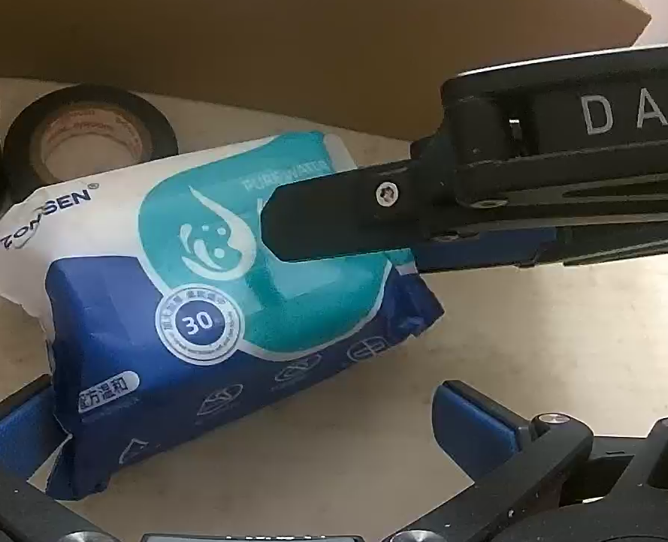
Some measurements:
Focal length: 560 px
1. Check: point <624, 531> nearer than 10 centimeters to camera? Yes or no?
yes
2. please estimate depth for point <551, 455>
I need it in centimeters. No need to be exact. Reply in plain English.
It's roughly 9 centimeters from the lens.
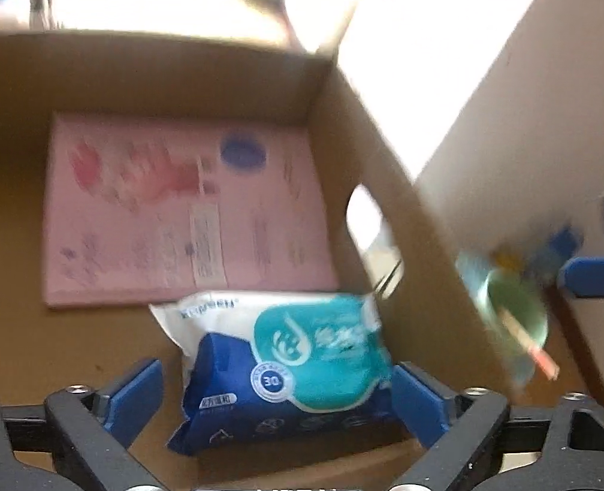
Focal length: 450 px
3. Check: point <294, 56> nearer than 10 centimeters to camera? Yes or no?
no
4. please estimate depth for point <553, 482>
I need it in centimeters. No need to be exact. Reply in plain English.
It's roughly 6 centimeters from the lens.
